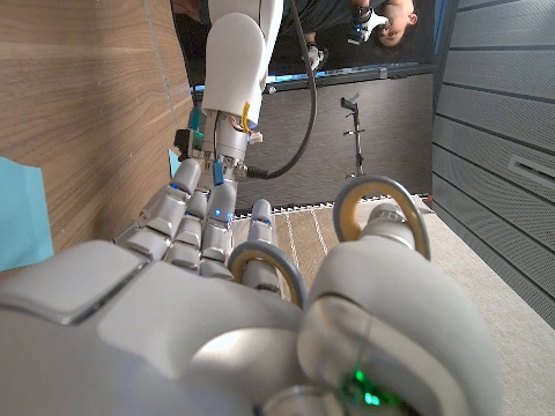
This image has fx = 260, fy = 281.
So how far is the surface at (x=523, y=101) from the surface at (x=526, y=230)? Answer in m. -> The distance of the surface at (x=523, y=101) from the surface at (x=526, y=230) is about 0.63 metres.
How far is the surface at (x=532, y=198) from the surface at (x=51, y=96)? Answer in m. -> The straight-line distance between the surface at (x=532, y=198) and the surface at (x=51, y=96) is 1.93 metres.
Which is closer: the surface at (x=41, y=24), the surface at (x=532, y=198)? -> In the depth comparison of the surface at (x=41, y=24) and the surface at (x=532, y=198), the closer one is the surface at (x=41, y=24).
Is it the case that the surface at (x=51, y=96) is closer to the camera than the surface at (x=548, y=132)? True or false? -> True.
How far off is the surface at (x=526, y=230) from whoever took this picture? Answer in m. -> The scene depth at the surface at (x=526, y=230) is 1.44 metres.
Please compare the surface at (x=523, y=101) and the surface at (x=124, y=150) and say which is nearer to the camera. -> Looking at the surface at (x=523, y=101) and the surface at (x=124, y=150), the camera sits closer to the surface at (x=124, y=150).
What's the spatial distance between the surface at (x=548, y=132) and the surface at (x=124, y=150)? Answer in m. -> The straight-line distance between the surface at (x=548, y=132) and the surface at (x=124, y=150) is 1.81 metres.
